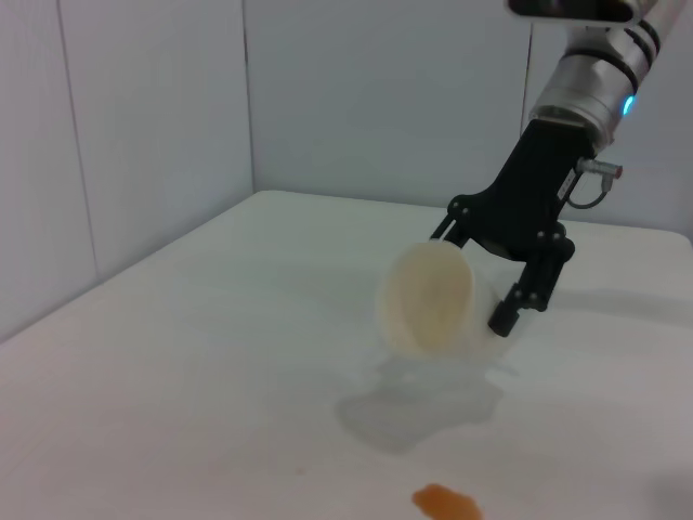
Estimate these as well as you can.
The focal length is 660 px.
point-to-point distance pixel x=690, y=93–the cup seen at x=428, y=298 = 53.7 centimetres
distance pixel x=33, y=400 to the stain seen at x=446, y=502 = 29.6 centimetres
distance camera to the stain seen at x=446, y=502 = 39.1 centimetres
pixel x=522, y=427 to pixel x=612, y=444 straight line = 5.8 centimetres
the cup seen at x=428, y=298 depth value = 43.0 centimetres
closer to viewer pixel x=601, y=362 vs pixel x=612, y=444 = pixel x=612, y=444
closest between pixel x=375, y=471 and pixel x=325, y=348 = pixel x=375, y=471
